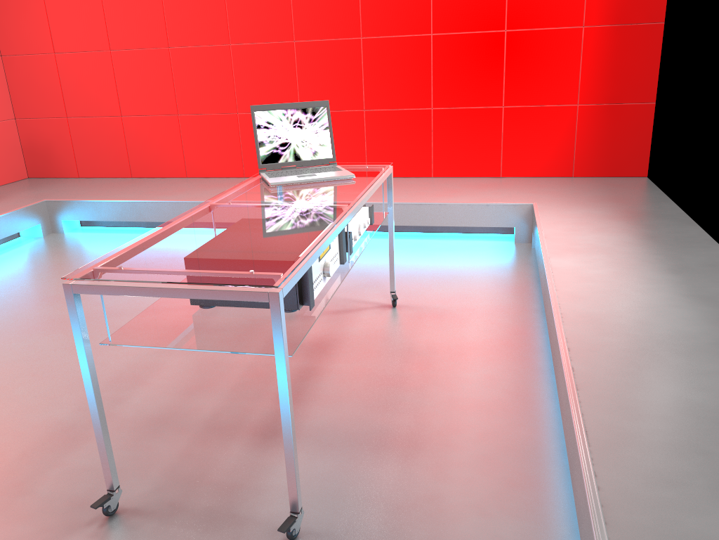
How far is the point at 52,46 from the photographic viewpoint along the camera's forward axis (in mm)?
4942

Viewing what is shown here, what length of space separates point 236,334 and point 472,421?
875mm

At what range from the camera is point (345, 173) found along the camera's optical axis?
2493 mm

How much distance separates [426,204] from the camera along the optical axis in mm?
3909

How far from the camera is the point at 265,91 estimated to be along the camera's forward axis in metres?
4.70

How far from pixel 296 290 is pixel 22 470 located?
105 centimetres

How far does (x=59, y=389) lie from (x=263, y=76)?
9.86 ft

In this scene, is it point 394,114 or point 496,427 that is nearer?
point 496,427

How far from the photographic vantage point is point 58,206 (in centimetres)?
449

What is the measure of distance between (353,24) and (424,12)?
0.51 meters

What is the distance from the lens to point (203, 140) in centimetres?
494

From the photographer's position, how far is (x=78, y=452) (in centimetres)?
199

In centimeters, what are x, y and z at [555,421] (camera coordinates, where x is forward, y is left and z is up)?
(204, -64, -50)

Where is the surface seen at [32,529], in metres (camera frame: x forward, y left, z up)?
(1.67, 0.88, -0.70)

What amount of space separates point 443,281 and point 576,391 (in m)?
1.60

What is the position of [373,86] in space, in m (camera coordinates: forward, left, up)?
(4.52, -0.10, 1.33)

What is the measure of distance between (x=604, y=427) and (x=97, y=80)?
4.73 metres

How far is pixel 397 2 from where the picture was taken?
429cm

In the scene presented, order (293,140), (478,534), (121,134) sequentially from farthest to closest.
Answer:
1. (121,134)
2. (293,140)
3. (478,534)

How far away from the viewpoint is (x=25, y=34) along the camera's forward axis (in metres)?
4.96

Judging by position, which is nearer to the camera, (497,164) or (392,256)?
(392,256)

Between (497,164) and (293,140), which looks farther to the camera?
(497,164)

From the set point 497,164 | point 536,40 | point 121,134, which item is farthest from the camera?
point 121,134
